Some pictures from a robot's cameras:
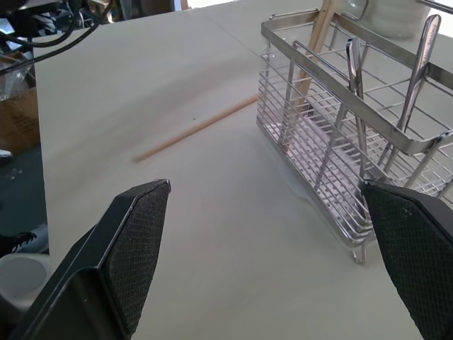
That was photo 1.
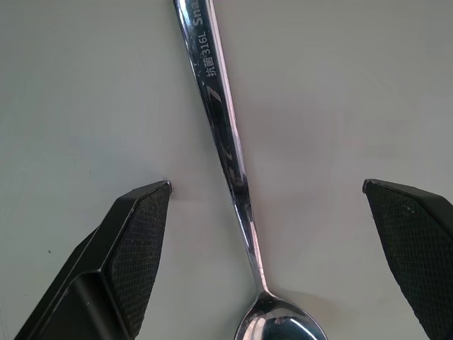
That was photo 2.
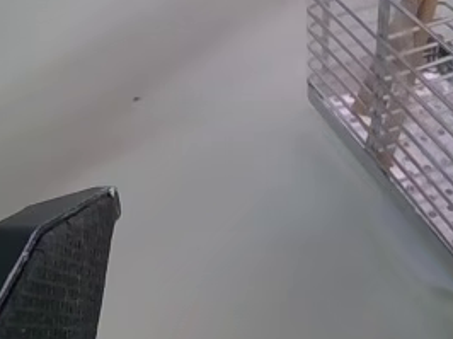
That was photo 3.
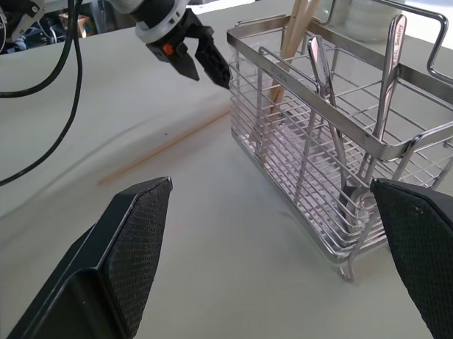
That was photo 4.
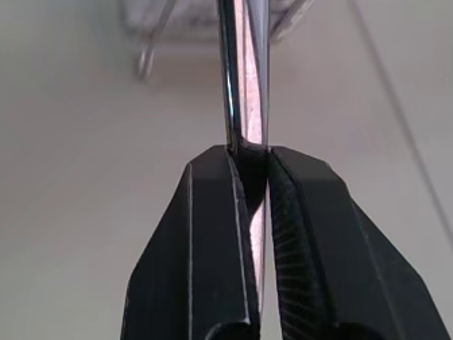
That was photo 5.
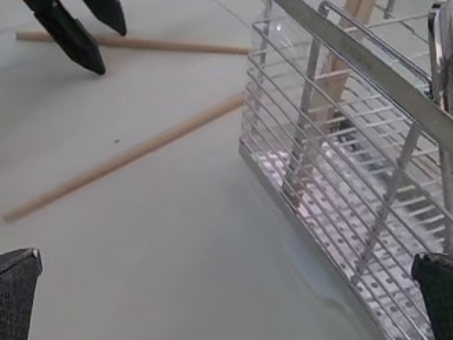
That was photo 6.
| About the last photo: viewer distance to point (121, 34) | 49.7 cm |
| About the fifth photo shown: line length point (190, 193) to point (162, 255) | 1.1 cm |
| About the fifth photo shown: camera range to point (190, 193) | 7.7 cm |
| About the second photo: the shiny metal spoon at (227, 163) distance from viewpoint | 10.4 cm |
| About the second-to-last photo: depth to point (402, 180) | 29.6 cm |
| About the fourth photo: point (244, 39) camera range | 28.9 cm |
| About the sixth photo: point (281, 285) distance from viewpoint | 31.5 cm |
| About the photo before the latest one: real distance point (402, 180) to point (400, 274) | 23.8 cm |
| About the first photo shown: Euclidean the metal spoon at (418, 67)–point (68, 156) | 37.5 cm |
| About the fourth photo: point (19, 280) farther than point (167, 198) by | 14.9 cm |
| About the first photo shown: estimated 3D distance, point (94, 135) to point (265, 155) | 23.1 cm |
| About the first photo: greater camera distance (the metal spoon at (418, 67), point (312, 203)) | point (312, 203) |
